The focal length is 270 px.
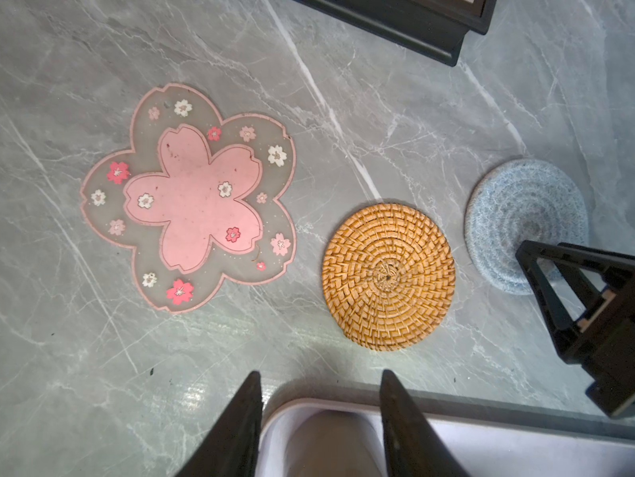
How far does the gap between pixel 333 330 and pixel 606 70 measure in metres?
0.314

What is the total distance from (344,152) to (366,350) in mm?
149

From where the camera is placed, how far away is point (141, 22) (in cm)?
19.5

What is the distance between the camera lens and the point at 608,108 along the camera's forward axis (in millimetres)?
224

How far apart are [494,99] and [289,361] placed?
260 millimetres

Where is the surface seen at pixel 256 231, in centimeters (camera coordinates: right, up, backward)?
(-4.6, 0.5, -20.4)

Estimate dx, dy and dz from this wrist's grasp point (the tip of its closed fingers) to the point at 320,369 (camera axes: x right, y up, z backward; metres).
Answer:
(0.001, -0.048, -0.116)

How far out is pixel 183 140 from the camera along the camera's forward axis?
7.82 inches

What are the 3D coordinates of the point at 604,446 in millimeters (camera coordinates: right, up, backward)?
(248, -167, -227)

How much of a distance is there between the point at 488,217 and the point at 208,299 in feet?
0.765

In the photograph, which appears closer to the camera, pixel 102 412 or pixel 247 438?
pixel 247 438

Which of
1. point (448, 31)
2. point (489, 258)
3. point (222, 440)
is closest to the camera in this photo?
point (222, 440)

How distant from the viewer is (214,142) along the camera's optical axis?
0.200m

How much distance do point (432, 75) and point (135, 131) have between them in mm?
232

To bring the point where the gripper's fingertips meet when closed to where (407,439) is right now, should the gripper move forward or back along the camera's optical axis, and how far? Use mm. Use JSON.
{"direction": "back", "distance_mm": 29}

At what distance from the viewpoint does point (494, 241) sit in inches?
8.69

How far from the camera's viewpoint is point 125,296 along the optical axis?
199 millimetres

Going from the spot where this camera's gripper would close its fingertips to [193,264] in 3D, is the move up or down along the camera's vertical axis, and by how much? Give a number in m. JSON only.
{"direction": "up", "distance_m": 0.031}

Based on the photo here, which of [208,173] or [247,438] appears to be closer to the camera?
[247,438]

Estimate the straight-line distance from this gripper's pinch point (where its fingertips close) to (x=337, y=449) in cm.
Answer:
11.4

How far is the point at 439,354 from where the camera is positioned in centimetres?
21.9

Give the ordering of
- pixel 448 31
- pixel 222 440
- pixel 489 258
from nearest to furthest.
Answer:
pixel 222 440, pixel 448 31, pixel 489 258

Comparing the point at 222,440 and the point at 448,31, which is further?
the point at 448,31

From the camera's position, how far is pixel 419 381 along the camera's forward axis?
0.716 ft

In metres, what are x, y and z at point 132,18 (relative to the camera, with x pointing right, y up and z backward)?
(-0.134, 0.150, -0.195)

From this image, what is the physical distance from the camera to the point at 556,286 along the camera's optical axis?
225 millimetres

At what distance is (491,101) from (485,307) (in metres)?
0.160
